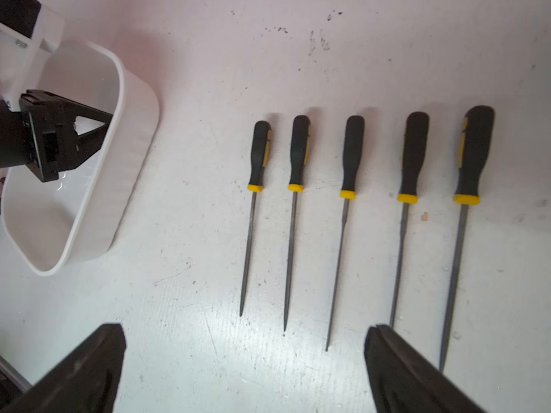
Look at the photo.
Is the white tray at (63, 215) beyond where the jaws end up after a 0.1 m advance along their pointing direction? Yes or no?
Yes

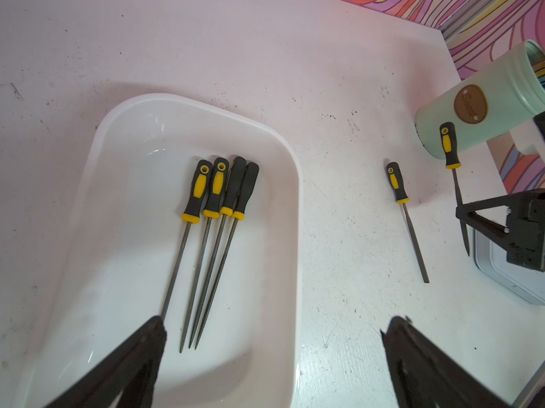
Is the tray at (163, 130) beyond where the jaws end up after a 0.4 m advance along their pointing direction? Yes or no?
No

